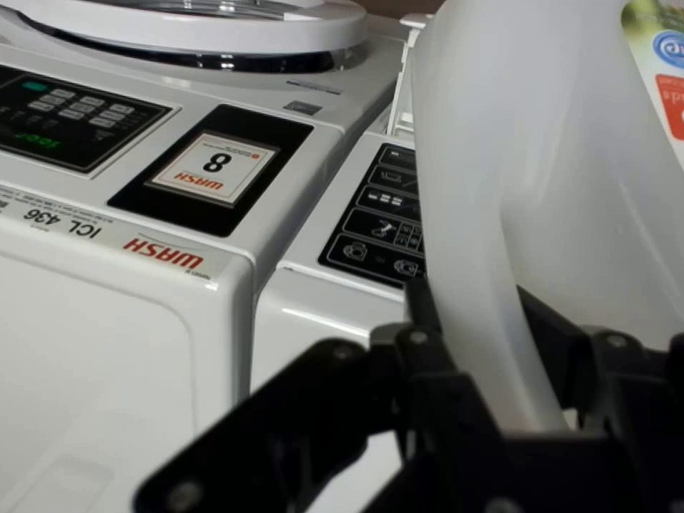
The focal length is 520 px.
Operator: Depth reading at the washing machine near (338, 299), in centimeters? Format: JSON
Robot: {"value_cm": 37.4}
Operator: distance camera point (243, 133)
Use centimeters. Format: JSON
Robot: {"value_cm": 53.1}
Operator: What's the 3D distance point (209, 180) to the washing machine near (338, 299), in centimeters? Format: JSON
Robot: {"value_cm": 17.7}
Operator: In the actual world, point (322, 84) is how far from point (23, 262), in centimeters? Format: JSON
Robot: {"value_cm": 41.1}
